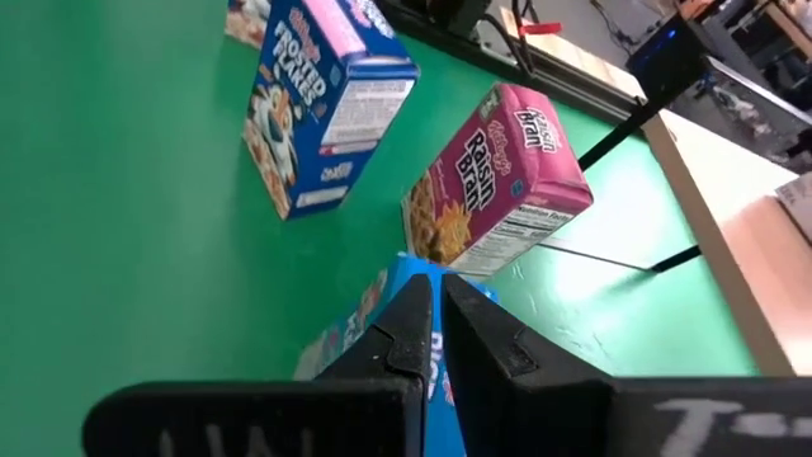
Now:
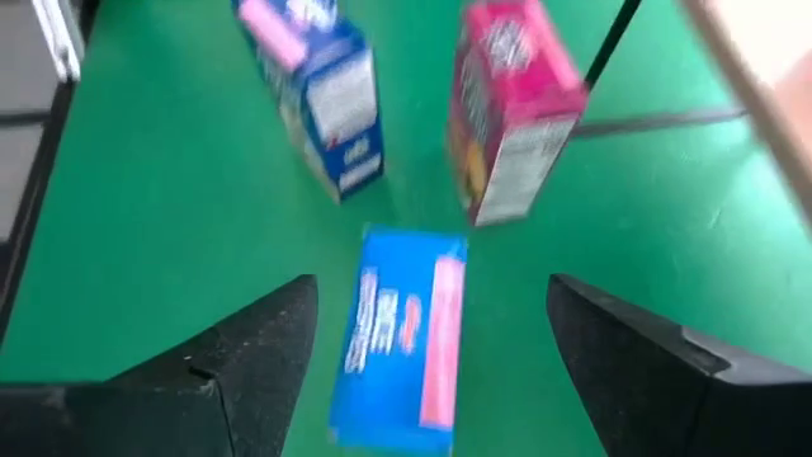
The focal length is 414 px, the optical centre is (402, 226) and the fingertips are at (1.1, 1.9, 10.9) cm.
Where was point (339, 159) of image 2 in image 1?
[318, 171]
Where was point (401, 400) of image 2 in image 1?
out of view
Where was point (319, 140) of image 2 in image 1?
[320, 139]
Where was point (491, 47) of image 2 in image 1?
[526, 122]
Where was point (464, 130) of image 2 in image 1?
[448, 194]
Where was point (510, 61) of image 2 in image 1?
[542, 141]
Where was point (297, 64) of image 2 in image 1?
[349, 49]
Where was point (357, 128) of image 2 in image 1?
[354, 148]
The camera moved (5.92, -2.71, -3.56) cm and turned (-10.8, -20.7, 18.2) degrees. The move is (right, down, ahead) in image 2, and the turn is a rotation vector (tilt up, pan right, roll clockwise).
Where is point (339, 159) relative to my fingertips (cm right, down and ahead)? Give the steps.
In image 1: (318, 171)
Lens distortion: small
With the camera's turn undone = (318, 171) rotated by (10.8, 20.7, -18.2) degrees = (441, 97)
Parallax in x = 441 − 339 = 102 px
Pixels from centre = 441 − 402 = 39 px
Depth = (focal length × move right − pixels from centre × move ahead) / parallax = (414 × 5.92 − 39 × (-3.56)) / 102 = (2450.88 − (-138.84)) / 102 = 2589.72 / 102 = 25.4 cm
Right of the camera = (x − centre x) × depth / focal length = (339 − 402) × 25.4 / 414 = -3.9 cm
Down from the camera = (y − centre y) × depth / focal length = (159 − 226) × 25.4 / 414 = -4.1 cm
From the fingertips = (right, down, depth) − fingertips = (-3.9, -4.1, 25.4) − (1.1, 1.9, 10.9) = (-5.0, -6.0, 14.5) cm
Between the fingers? no
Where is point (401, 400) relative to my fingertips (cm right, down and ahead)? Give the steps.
In image 1: out of view, so can't triangulate
Estimated depth ≈ 13.1 cm
Right of the camera = (x − centre x) × depth / focal length = (401 − 402) × 13.1 / 414 = 0.0 cm
Down from the camera = (y − centre y) × depth / focal length = (400 − 226) × 13.1 / 414 = 5.5 cm
From the fingertips = (right, down, depth) − fingertips = (0.0, 5.5, 13.1) − (1.1, 1.9, 10.9) = (-1.1, 3.6, 2.2) cm
Between the fingers? no
